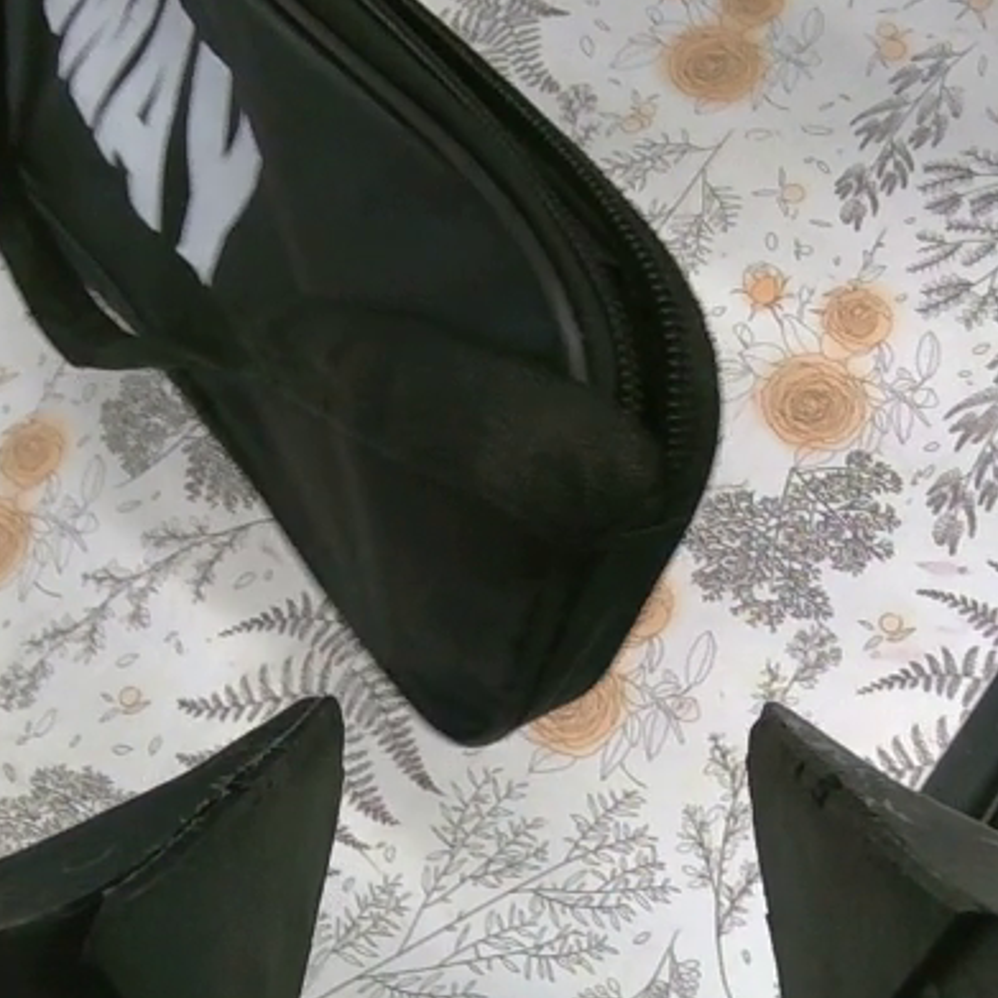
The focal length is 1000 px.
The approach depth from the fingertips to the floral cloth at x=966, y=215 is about thirty centimetres.
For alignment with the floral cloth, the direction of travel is right.
